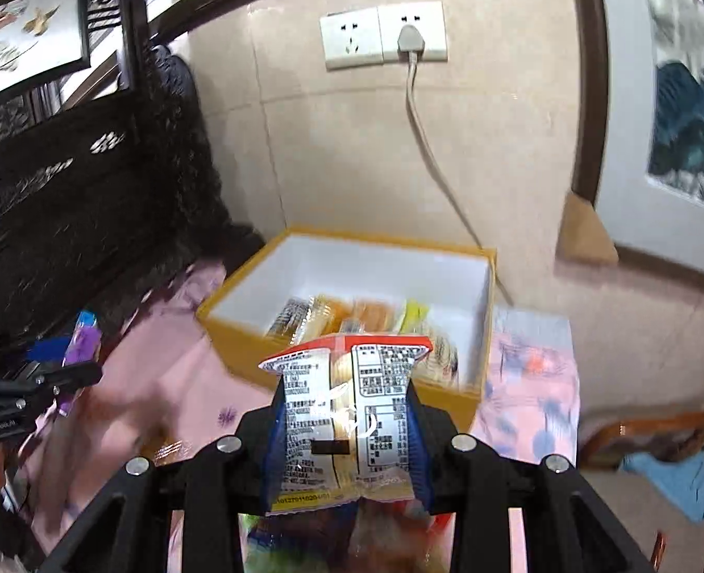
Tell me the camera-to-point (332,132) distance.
Approx. 44.9 cm
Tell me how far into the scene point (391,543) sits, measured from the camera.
Approx. 21.5 cm
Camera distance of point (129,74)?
Approx. 38.4 cm
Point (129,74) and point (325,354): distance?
Approx. 63.9 cm
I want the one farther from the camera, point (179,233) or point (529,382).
Point (179,233)
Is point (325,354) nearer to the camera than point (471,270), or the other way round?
Point (325,354)
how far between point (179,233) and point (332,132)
Approx. 37.3 cm
